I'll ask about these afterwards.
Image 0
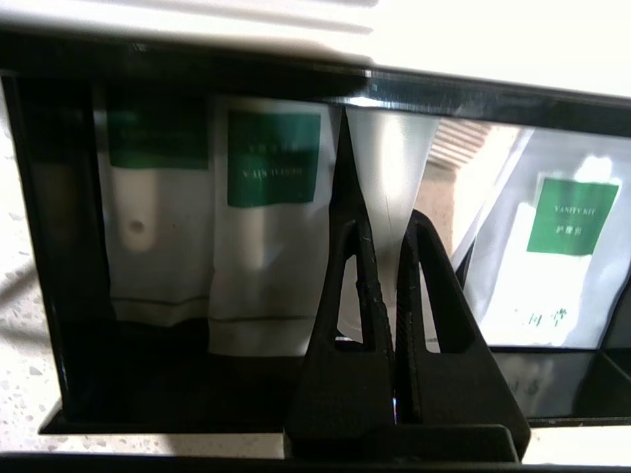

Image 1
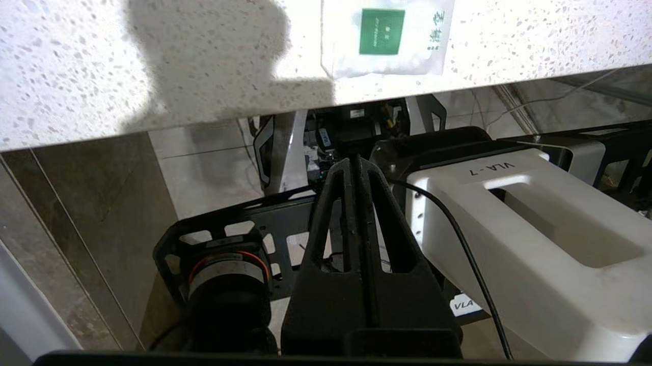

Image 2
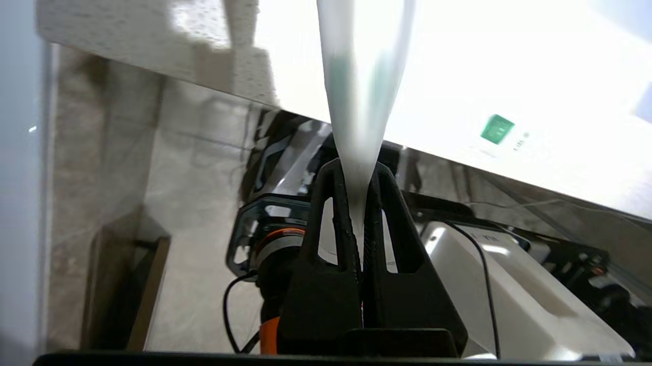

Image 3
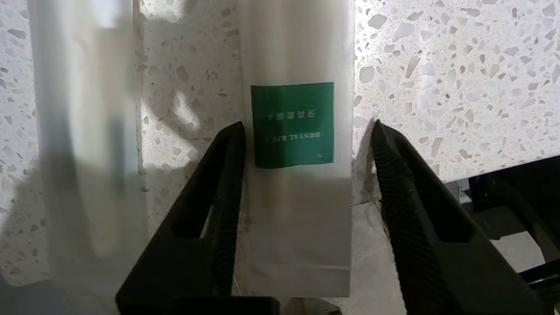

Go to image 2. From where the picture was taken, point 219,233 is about 135.1 cm away.
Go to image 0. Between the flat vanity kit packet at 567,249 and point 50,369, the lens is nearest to the flat vanity kit packet at 567,249.
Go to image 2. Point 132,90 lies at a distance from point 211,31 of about 49.8 cm.
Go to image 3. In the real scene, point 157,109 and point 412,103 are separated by 9.3 cm, point to point.
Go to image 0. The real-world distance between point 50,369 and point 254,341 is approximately 9.5 cm.
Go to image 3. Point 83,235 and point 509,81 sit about 17.3 cm from each other.
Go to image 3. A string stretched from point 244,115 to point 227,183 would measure 3.2 cm.
